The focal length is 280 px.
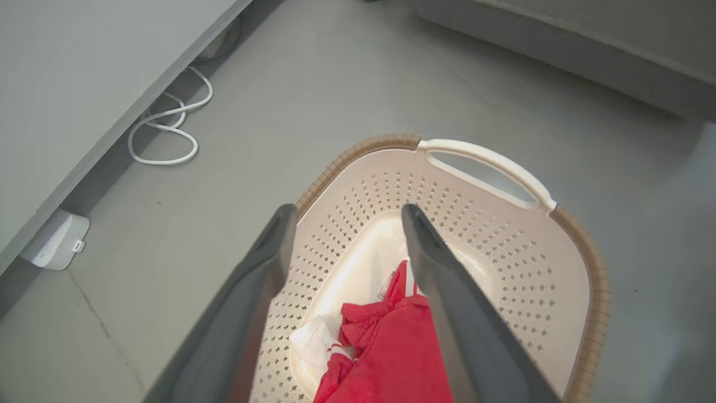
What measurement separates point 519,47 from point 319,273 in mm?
415

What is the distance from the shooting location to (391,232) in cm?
35.9

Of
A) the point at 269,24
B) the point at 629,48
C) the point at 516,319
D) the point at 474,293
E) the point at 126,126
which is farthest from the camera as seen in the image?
the point at 269,24

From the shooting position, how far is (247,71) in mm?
524

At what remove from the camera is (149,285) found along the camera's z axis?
1.305 feet

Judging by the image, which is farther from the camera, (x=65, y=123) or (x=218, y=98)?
(x=218, y=98)

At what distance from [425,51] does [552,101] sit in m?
0.220

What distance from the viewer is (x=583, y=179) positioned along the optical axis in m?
0.358

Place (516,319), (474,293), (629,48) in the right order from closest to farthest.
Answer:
(474,293)
(516,319)
(629,48)

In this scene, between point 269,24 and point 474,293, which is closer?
point 474,293

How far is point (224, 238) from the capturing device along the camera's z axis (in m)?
0.407

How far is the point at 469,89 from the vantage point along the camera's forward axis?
438 millimetres

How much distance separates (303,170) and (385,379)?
295mm

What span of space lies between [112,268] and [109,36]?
0.346 m

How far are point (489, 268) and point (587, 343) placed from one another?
14.0cm

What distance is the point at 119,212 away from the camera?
45.1 centimetres

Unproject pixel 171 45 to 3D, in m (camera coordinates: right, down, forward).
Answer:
(-0.303, -0.240, 0.431)

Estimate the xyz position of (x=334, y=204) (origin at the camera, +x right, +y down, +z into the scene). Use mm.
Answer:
(-23, 12, 275)

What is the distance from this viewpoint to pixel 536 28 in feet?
1.096

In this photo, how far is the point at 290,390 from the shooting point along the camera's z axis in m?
0.283

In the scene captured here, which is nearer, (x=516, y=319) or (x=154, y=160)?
(x=516, y=319)

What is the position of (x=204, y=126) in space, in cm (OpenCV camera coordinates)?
(-27.9, -12.0, 49.1)

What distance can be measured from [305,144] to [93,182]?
408 mm
